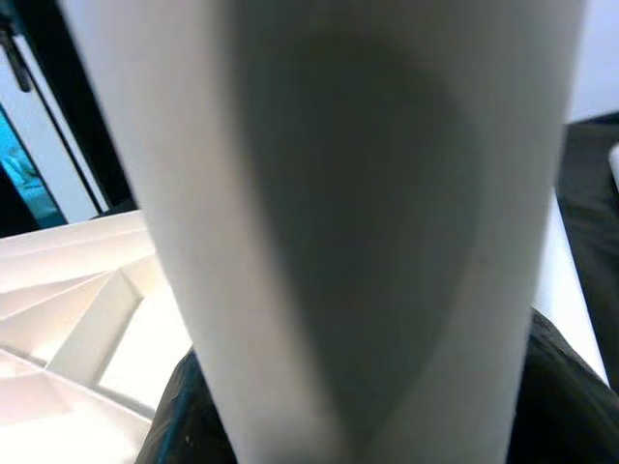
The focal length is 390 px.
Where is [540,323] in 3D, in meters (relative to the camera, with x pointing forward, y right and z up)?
(0.069, 0.041, -0.017)

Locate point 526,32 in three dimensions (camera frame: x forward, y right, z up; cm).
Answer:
(4.4, 2.4, 2.2)

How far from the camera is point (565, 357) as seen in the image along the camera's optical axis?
6.5 centimetres

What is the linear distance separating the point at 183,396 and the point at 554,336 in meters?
0.064

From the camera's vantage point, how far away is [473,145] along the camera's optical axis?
45 millimetres

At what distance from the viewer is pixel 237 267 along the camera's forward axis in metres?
0.049

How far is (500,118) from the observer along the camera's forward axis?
0.149 ft

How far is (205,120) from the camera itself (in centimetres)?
4.3

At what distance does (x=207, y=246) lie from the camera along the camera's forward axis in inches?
1.93

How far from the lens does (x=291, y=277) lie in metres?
0.047

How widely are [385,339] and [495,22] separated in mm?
39

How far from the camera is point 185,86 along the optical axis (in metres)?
0.042

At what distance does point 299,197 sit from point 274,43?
0.016 metres

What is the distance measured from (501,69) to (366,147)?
1.8cm

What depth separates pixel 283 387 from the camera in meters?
0.055

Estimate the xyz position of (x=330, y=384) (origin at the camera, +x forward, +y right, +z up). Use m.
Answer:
(0.053, 0.003, -0.021)

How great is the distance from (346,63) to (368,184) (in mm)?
13
